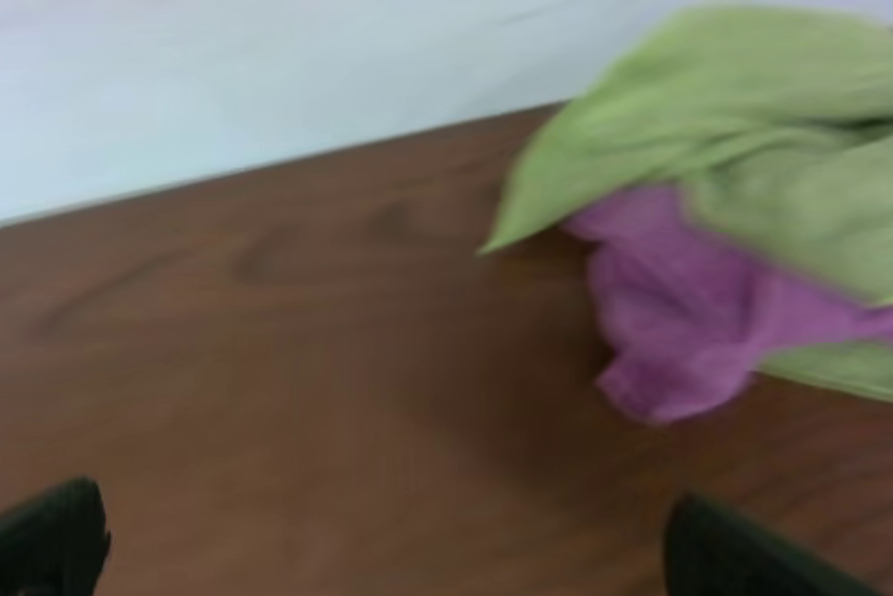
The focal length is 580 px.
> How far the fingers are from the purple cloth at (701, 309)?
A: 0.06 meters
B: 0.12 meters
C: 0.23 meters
C
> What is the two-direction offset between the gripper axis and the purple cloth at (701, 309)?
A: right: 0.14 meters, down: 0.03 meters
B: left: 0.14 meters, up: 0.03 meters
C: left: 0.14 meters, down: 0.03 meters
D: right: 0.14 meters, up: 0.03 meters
A
